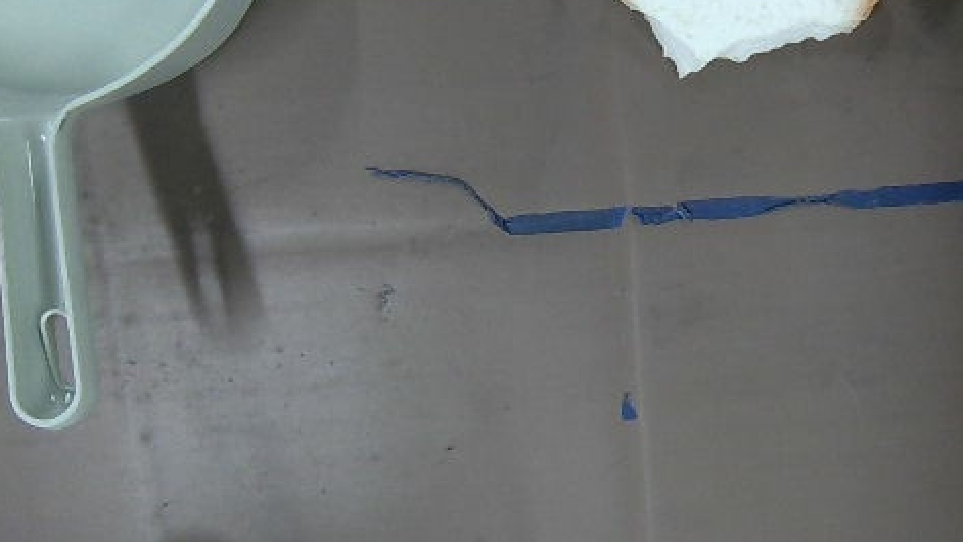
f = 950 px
<question>What is the longest dimension of the handle located at (46, 307) (centimeters)? Format: JSON</question>
<answer>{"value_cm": 12.9}</answer>
<question>Tell me how wide the handle located at (46, 307) is. In centimeters, please. Format: JSON</question>
<answer>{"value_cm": 3.1}</answer>
